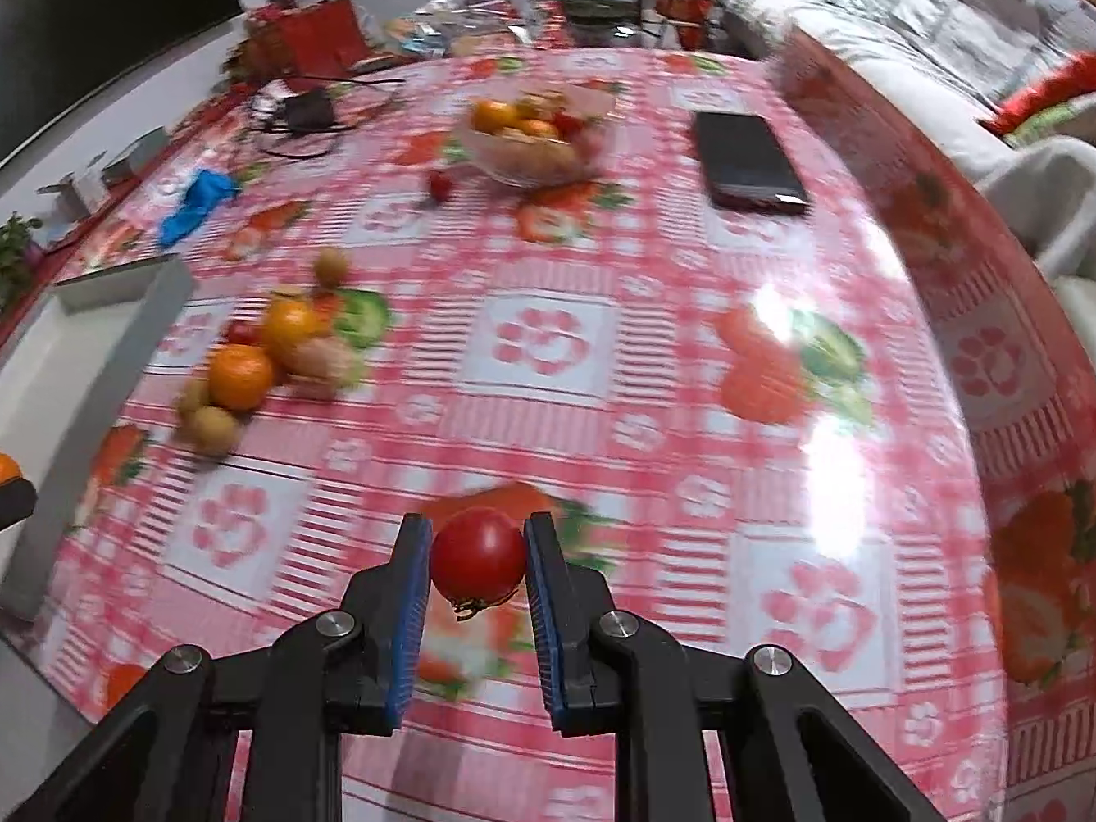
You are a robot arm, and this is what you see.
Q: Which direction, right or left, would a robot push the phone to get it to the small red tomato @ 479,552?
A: left
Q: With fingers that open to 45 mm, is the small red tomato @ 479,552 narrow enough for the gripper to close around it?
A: yep
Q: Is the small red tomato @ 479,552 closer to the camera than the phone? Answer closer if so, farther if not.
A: closer
